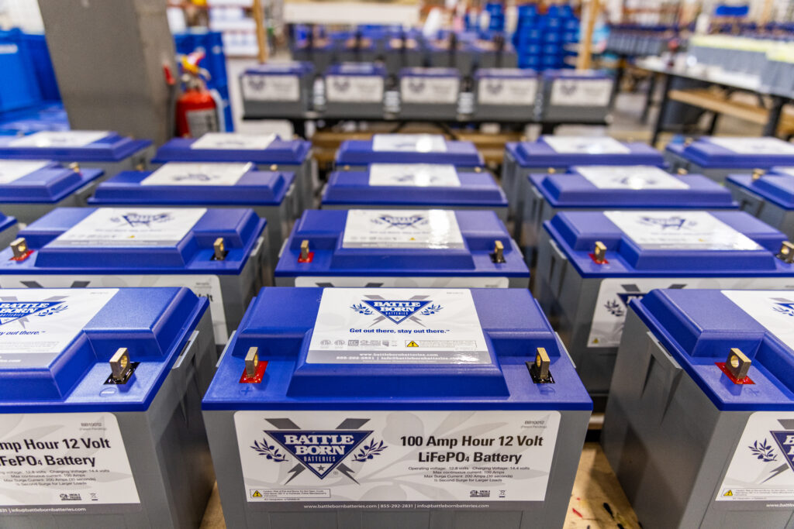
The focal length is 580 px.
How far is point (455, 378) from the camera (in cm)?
51.0
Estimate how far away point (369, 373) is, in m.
0.51
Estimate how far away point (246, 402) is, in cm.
49.9
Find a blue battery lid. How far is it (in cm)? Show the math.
Pixel: (396, 364)
Opposite edges: (225, 355), (567, 358)
Size in pixels = √((567 − 225)² + (358 − 355)²) = 342 px
Real size ≈ 32.0 cm
Depth = focal length × real size ÷ size in pixels = 580 × 32.0 ÷ 342 = 54.3 cm
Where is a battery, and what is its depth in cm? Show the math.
Pixel: (401, 250)
Opposite edges: (282, 250), (520, 252)
Size in pixels = √((520 − 282)² + (252 − 250)²) = 238 px
Real size ≈ 30.3 cm
Depth = focal length × real size ÷ size in pixels = 580 × 30.3 ÷ 238 = 73.8 cm
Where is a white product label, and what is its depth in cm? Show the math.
Pixel: (396, 458)
Opposite edges: (241, 458), (554, 455)
Size in pixels = √((554 − 241)² + (458 − 455)²) = 313 px
Real size ≈ 28.9 cm
Depth = focal length × real size ÷ size in pixels = 580 × 28.9 ÷ 313 = 53.6 cm
